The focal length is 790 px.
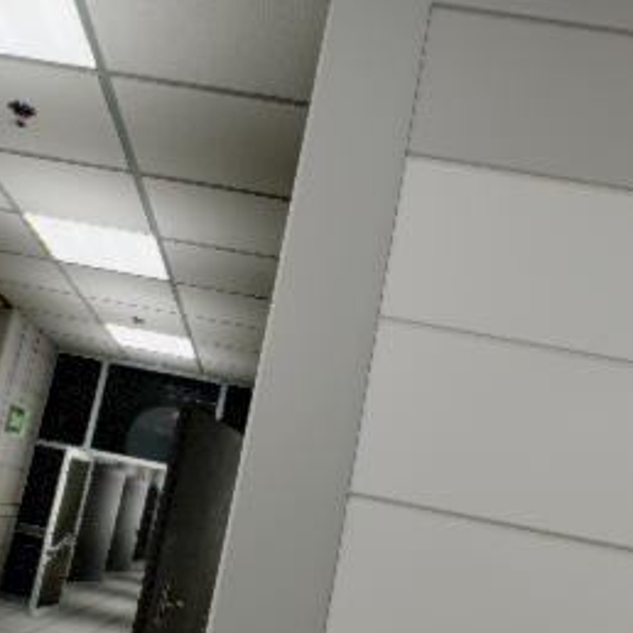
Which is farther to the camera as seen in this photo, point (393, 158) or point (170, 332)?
point (170, 332)

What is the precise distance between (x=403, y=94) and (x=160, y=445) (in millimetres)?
8182

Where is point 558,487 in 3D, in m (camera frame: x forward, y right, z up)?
(2.16, 0.63, -0.46)

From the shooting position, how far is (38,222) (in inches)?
217

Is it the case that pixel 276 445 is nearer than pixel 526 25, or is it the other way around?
pixel 276 445

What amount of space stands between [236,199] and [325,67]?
2252 mm

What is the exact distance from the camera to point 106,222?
529 cm

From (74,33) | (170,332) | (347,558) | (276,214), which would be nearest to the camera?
(347,558)

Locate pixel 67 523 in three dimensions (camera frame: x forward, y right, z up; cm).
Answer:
(917, -308, -256)

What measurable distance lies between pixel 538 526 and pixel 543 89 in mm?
1267

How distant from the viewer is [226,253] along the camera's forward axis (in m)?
5.52

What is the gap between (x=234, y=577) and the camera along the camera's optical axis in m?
1.99

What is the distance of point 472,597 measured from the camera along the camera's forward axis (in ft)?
6.77

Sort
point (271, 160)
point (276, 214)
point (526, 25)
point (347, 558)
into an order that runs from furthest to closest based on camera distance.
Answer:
point (276, 214) > point (271, 160) > point (526, 25) > point (347, 558)

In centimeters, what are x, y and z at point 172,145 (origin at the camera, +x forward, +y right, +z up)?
(407, -76, 87)

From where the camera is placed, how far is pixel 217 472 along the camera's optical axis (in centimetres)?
481

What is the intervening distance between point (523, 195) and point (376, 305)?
1.80ft

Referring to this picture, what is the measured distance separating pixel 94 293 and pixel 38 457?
12.0ft

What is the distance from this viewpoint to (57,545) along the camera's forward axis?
29.3 ft

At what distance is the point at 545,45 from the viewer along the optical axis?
8.25ft

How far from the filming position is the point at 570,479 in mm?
2165

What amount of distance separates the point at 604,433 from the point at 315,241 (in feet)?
3.07

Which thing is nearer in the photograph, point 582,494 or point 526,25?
point 582,494
